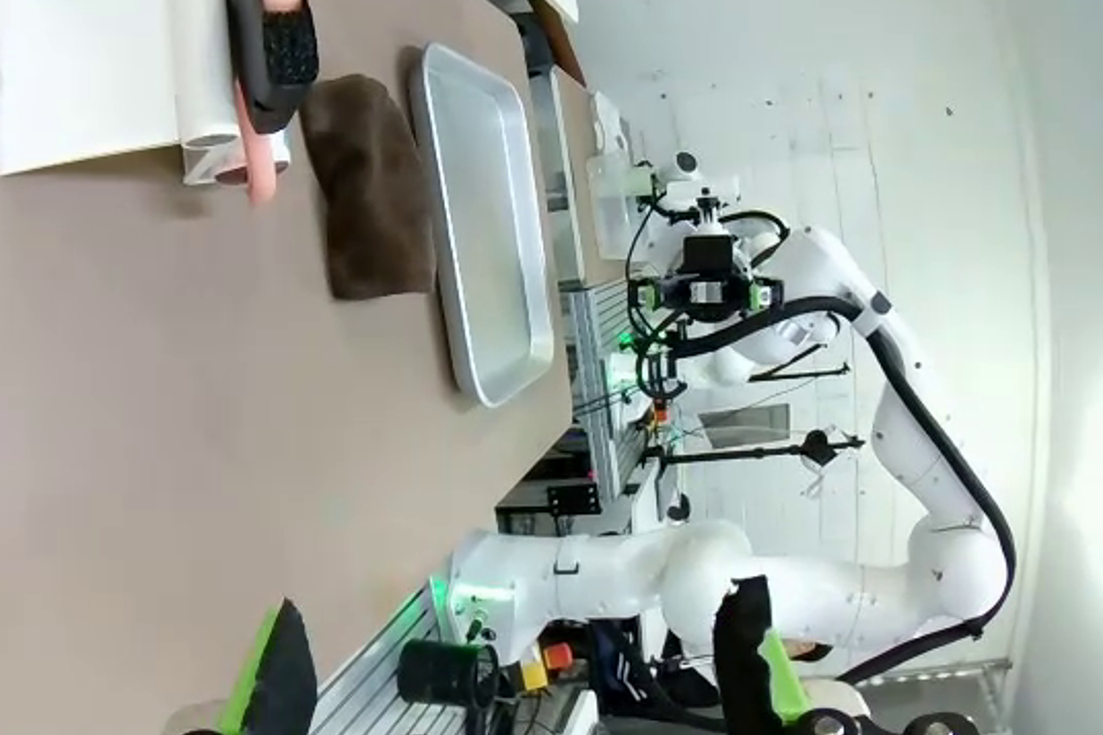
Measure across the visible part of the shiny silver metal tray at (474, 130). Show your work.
True size ≈ 36.6 cm
Edge pixels: (461, 56), (513, 396)
Size in pixels = √((513 − 461)² + (396 − 56)²) = 344 px
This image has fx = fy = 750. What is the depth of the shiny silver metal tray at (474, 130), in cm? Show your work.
Distance from the camera = focal length × true size ÷ size in pixels = 750 × 36.6 ÷ 344 = 79.8 cm
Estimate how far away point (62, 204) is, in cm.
31.4
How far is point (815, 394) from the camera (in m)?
2.959
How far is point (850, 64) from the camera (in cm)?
321.5
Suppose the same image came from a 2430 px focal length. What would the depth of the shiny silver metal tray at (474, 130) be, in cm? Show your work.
Distance from the camera = focal length × true size ÷ size in pixels = 2430 × 36.6 ÷ 344 = 258.5 cm
